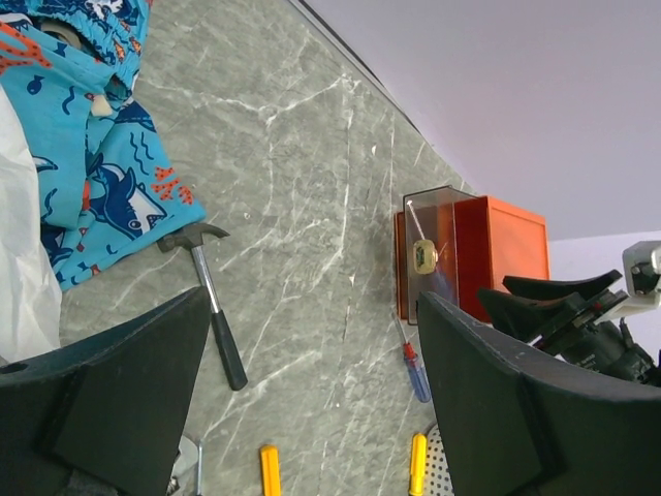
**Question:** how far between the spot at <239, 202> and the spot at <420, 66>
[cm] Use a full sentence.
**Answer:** A string stretched from the spot at <239, 202> to the spot at <420, 66> would measure 36 cm.

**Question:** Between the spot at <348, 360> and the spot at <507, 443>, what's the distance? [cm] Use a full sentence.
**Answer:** The segment joining the spot at <348, 360> and the spot at <507, 443> has a length of 46 cm.

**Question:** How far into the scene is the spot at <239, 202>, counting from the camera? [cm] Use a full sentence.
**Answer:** The estimated depth of the spot at <239, 202> from the camera is 42 cm.

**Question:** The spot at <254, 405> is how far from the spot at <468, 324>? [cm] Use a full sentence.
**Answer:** The distance separating the spot at <468, 324> and the spot at <254, 405> is roughly 36 cm.

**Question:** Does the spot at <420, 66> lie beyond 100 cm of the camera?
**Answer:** no

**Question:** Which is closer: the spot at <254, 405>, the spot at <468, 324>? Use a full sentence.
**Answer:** Weighing the spot at <254, 405> against the spot at <468, 324> for camera distance, the nearer is the spot at <468, 324>.

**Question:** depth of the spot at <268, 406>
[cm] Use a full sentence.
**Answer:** Relative to the camera, the spot at <268, 406> sits at a depth of 42 cm.

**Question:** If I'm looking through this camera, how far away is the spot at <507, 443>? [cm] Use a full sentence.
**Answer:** The range from the camera to the spot at <507, 443> is 7 cm.

